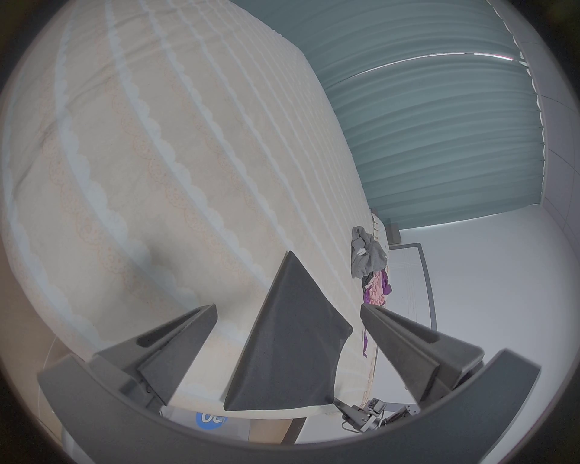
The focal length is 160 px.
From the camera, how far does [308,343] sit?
235 mm

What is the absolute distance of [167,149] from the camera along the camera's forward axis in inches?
4.66

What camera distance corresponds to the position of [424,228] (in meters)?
1.468

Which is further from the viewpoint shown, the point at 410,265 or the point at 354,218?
the point at 410,265

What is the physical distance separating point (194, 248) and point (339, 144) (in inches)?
36.95

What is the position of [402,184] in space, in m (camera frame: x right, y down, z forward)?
(1.153, -0.482, 1.336)

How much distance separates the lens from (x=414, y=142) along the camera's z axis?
104.0 centimetres

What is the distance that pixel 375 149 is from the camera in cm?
124.4

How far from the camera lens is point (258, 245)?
202mm

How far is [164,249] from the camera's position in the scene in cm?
11.1

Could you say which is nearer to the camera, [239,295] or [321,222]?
[239,295]

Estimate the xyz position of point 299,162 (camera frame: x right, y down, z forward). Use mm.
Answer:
(24, -154, 330)

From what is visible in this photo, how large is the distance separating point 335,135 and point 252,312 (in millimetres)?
921

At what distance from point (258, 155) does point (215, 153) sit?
0.259 feet

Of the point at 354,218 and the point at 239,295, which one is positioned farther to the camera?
the point at 354,218

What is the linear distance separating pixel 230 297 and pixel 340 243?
390mm

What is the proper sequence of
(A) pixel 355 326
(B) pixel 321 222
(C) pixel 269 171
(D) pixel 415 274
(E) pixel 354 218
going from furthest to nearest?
1. (D) pixel 415 274
2. (E) pixel 354 218
3. (A) pixel 355 326
4. (B) pixel 321 222
5. (C) pixel 269 171

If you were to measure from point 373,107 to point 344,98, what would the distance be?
258 millimetres

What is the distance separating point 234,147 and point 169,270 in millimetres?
168

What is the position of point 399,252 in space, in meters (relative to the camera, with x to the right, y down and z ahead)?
(1.131, 0.211, 1.389)

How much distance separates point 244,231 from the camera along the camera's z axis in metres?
0.187

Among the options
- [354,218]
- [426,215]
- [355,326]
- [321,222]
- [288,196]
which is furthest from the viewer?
[426,215]

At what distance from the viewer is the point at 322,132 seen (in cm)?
54.7
